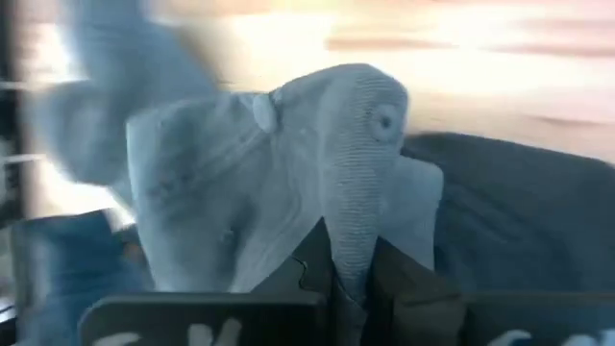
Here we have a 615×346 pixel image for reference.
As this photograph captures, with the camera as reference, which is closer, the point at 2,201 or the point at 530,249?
the point at 530,249

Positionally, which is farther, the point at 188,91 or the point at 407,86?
the point at 188,91

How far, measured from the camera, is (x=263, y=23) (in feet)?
0.678

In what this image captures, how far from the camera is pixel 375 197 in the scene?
8.2cm

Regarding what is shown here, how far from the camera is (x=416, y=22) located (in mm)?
156

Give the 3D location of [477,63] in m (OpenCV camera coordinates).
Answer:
(0.077, -0.052, 0.145)

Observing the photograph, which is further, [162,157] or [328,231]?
[162,157]

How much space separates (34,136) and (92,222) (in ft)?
1.260

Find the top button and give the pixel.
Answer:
[263,110]

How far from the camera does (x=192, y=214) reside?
0.474ft

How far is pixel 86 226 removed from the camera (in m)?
0.219

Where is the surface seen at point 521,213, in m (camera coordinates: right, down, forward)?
(0.088, 0.016, 0.130)

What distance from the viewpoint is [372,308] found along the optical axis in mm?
73

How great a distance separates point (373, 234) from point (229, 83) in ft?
0.611

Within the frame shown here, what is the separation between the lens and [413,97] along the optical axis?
0.161 metres

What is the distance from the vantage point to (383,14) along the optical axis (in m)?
0.165

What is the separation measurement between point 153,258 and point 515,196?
6.51 inches

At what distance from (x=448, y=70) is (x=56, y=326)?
0.282 m

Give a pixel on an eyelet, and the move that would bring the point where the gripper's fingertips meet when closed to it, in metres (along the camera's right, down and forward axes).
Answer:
(385, 122), offset (0.009, -0.033, -0.026)
